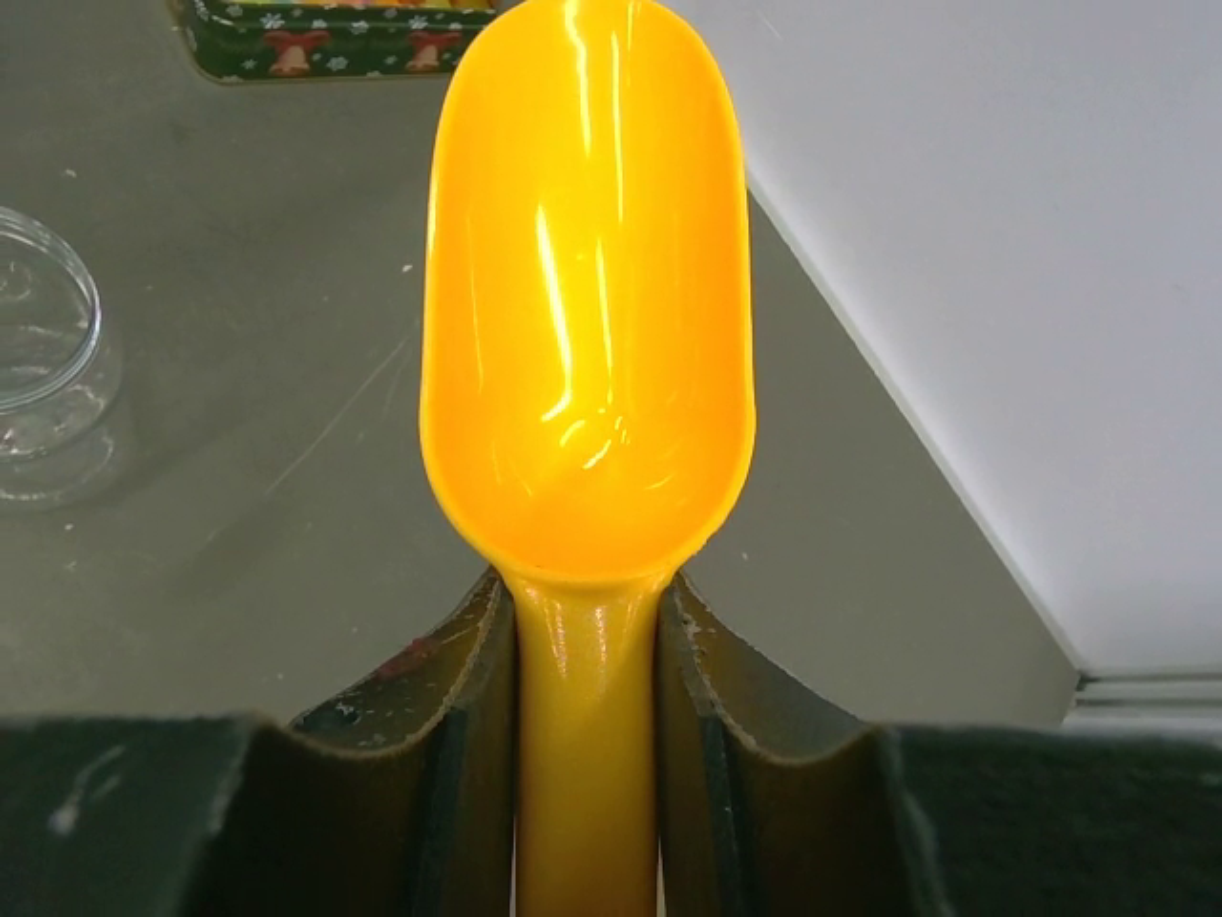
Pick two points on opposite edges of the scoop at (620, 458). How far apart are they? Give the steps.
True span: about 5.6 cm
Edges: (424, 458), (749, 458)
Span in the image = 749 - 424 = 325 px
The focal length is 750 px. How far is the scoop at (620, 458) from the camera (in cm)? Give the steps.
Distance = focal length * true span / span in the image = 750 * 5.6 / 325 = 12.9 cm
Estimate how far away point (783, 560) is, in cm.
51.4
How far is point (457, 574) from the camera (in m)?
0.39
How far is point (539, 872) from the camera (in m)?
0.11
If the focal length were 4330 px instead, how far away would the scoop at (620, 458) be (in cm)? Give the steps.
Distance = focal length * true span / span in the image = 4330 * 5.6 / 325 = 74.6 cm
